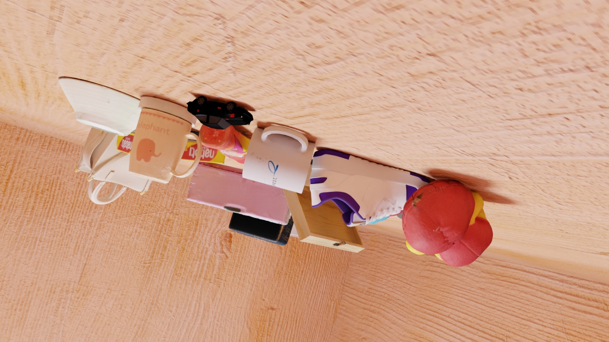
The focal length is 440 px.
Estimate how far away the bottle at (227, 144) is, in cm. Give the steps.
Opposite edges: (200, 127), (247, 150)
Real size ≈ 9.1 cm
Size in the image = √((247 − 200)² + (150 − 127)²) = 52 px
Distance from the camera = focal length × real size ÷ size in the image = 440 × 9.1 ÷ 52 = 77.0 cm
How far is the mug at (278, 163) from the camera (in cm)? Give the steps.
Opposite edges: (248, 147), (310, 165)
Real size ≈ 10.1 cm
Size in the image = √((310 − 248)² + (165 − 147)²) = 65 px
Distance from the camera = focal length × real size ÷ size in the image = 440 × 10.1 ÷ 65 = 68.4 cm
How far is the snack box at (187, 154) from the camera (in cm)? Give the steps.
Opposite edges: (116, 141), (224, 154)
Real size ≈ 22.2 cm
Size in the image = √((224 − 116)² + (154 − 141)²) = 109 px
Distance from the camera = focal length × real size ÷ size in the image = 440 × 22.2 ÷ 109 = 89.6 cm
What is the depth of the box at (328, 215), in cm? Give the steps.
Opposite edges: (283, 190), (363, 248)
Real size ≈ 21.3 cm
Size in the image = √((363 − 283)² + (248 − 190)²) = 99 px
Distance from the camera = focal length × real size ÷ size in the image = 440 × 21.3 ÷ 99 = 94.7 cm
